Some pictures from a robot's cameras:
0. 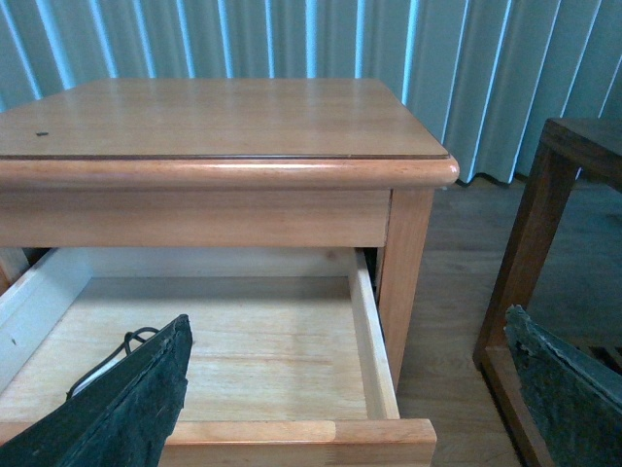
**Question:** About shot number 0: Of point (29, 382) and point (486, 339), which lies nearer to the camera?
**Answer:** Point (29, 382)

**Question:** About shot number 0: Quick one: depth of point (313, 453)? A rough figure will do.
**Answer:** About 9 in

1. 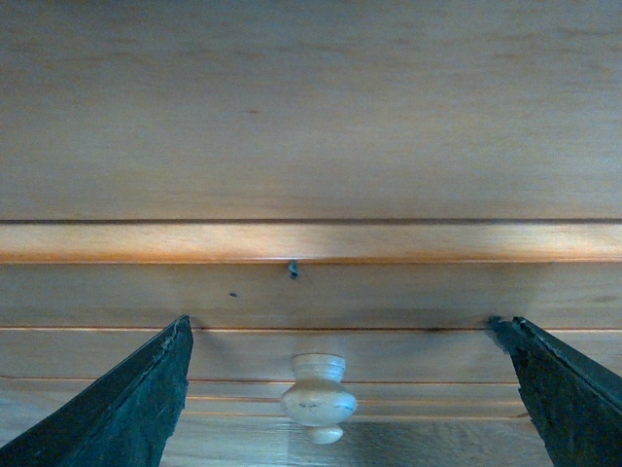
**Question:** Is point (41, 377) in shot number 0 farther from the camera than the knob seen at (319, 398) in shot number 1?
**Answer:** Yes

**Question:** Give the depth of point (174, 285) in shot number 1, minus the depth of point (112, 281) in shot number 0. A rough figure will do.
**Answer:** -16 in

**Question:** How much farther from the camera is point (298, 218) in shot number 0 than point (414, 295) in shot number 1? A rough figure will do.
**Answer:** 10 in

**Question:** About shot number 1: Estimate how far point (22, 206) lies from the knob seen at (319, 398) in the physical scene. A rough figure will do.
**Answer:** About 3 in

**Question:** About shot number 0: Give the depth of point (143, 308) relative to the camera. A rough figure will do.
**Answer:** About 18 in

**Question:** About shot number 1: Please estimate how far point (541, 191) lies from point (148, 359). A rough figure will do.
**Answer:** About 3 in

